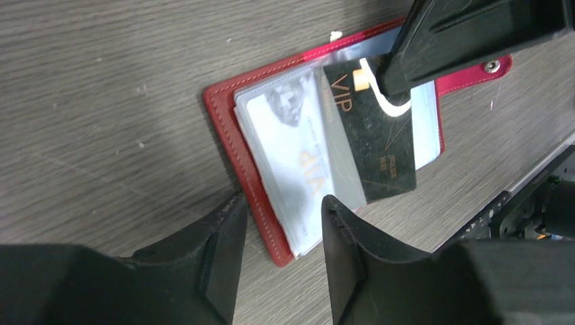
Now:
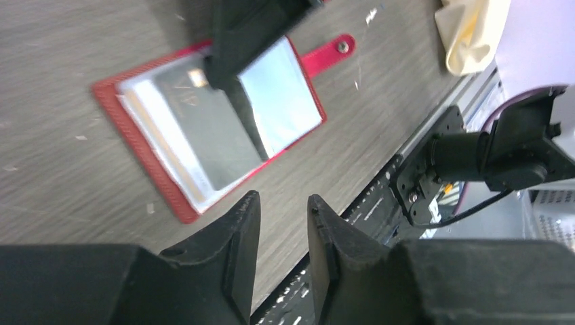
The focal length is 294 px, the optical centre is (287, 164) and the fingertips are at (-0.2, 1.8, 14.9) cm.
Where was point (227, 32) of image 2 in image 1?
[423, 32]
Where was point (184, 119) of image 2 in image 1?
[330, 125]
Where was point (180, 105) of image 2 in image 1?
[331, 107]
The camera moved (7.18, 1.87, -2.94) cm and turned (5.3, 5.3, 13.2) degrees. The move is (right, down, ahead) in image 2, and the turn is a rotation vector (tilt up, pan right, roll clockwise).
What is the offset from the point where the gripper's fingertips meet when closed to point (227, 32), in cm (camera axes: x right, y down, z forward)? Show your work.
Match in image 1: (423, 32)
Lens distortion: small
With the camera's turn undone = (423, 32) rotated by (-5.3, -5.3, -13.2) degrees = (359, 45)
Shift in x = 359 - 227 = 132 px
Pixels from centre = 359 - 287 = 72 px
Depth = (focal length · move right - pixels from centre · move ahead) / shift = (294 · 7.18 - 72 · (-2.94)) / 132 = (2110.92 - (-211.68)) / 132 = 2322.6 / 132 = 17.6 cm
Right of the camera = (x - centre x) · depth / focal length = (227 - 287) · 17.6 / 294 = -3.6 cm
Down from the camera = (y - centre y) · depth / focal length = (32 - 164) · 17.6 / 294 = -7.9 cm
From the fingertips = (right, down, depth) - fingertips = (-3.6, -7.9, 17.6) - (-0.2, 1.8, 14.9) = (-3.4, -9.7, 2.7) cm
Between the fingers? no
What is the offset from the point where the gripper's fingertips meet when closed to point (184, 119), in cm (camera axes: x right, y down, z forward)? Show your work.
Match in image 1: (330, 125)
Lens distortion: small
With the camera's turn undone = (330, 125) rotated by (-5.3, -5.3, -13.2) degrees = (296, 147)
Shift in x = 296 - 184 = 112 px
Pixels from centre = 296 - 287 = 9 px
Depth = (focal length · move right - pixels from centre · move ahead) / shift = (294 · 7.18 - 9 · (-2.94)) / 112 = (2110.92 - (-26.46)) / 112 = 2137.38 / 112 = 19.1 cm
Right of the camera = (x - centre x) · depth / focal length = (184 - 287) · 19.1 / 294 = -6.7 cm
Down from the camera = (y - centre y) · depth / focal length = (119 - 164) · 19.1 / 294 = -2.9 cm
From the fingertips = (right, down, depth) - fingertips = (-6.7, -2.9, 19.1) - (-0.2, 1.8, 14.9) = (-6.5, -4.7, 4.2) cm
Between the fingers? no
